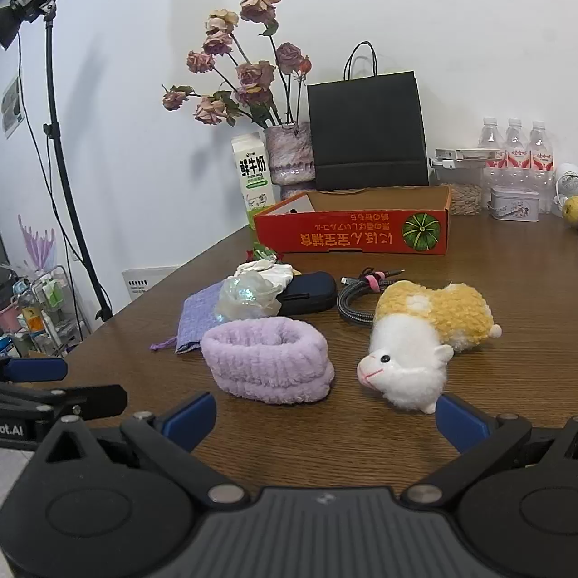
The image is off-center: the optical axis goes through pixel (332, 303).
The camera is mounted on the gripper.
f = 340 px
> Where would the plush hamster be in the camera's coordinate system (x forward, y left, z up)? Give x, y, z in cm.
24.0, -6.8, -0.7
